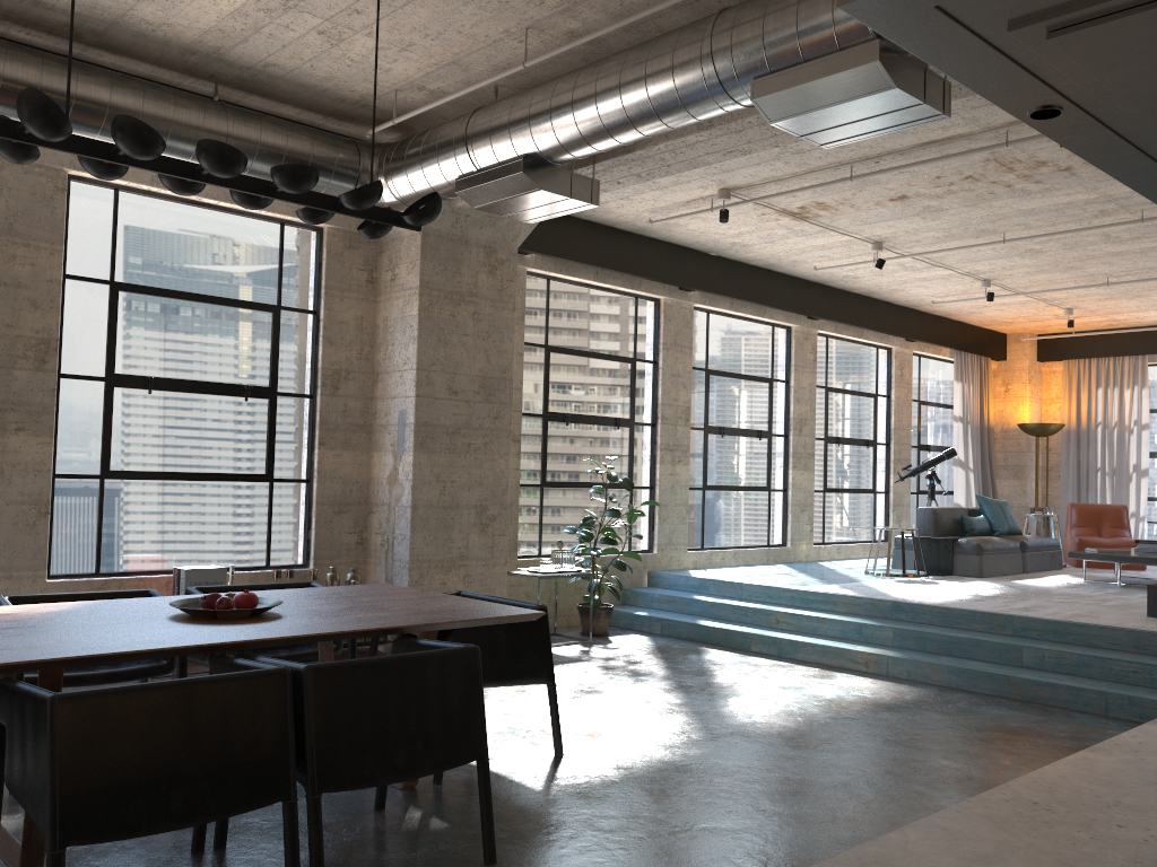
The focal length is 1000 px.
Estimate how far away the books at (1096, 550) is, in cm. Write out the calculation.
Endpoints: (1084, 549), (1130, 549)
True size ≈ 45.5 cm
Size in the image = 1130 - 1084 = 46 px
Distance from the camera = focal length · true size / size in the image = 1000 · 45.5 / 46 = 989.1 cm
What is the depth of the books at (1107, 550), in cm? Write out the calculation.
Endpoints: (1082, 550), (1132, 549)
True size ≈ 49.5 cm
Size in the image = √((1132 - 1082)² + (550 - 549)²) = 50 px
Distance from the camera = focal length · true size / size in the image = 1000 · 49.5 / 50 = 990.0 cm
